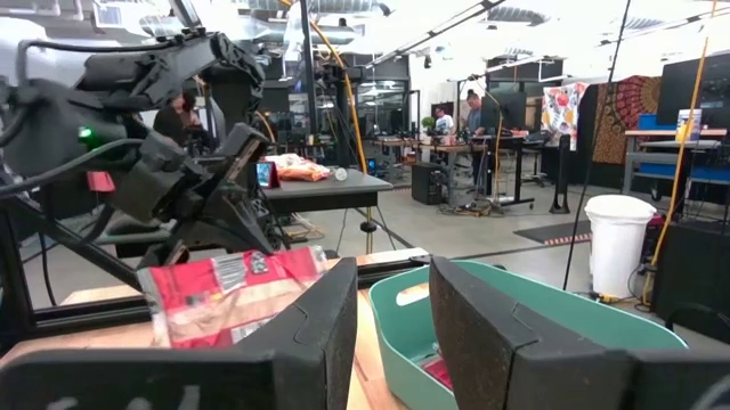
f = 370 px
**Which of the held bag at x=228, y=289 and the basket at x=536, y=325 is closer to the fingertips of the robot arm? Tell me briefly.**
The nearer one: the basket.

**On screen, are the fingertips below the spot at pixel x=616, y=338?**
No.

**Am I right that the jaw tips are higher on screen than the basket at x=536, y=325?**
Yes.

